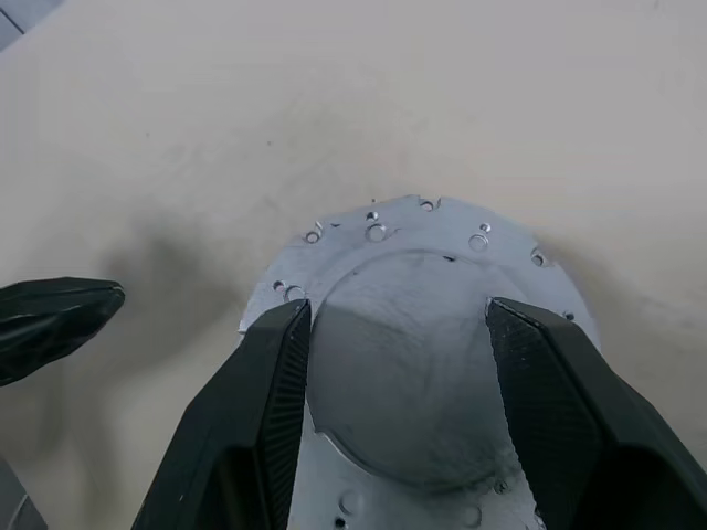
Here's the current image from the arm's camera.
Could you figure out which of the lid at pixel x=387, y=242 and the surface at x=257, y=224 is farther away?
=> Of the pair the lid at pixel x=387, y=242 and the surface at x=257, y=224, the one farther out is the surface at x=257, y=224.
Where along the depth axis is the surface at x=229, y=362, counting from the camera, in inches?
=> The camera is separated from the surface at x=229, y=362 by 2.8 inches.
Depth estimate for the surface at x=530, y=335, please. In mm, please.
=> From where the picture was taken, the surface at x=530, y=335 is about 77 millimetres away.
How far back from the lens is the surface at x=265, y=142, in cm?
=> The surface at x=265, y=142 has a depth from the camera of 25.2 centimetres.
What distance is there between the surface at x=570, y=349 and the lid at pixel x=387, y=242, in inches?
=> The direct distance between the surface at x=570, y=349 and the lid at pixel x=387, y=242 works out to 2.0 inches.
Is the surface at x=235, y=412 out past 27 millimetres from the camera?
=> yes
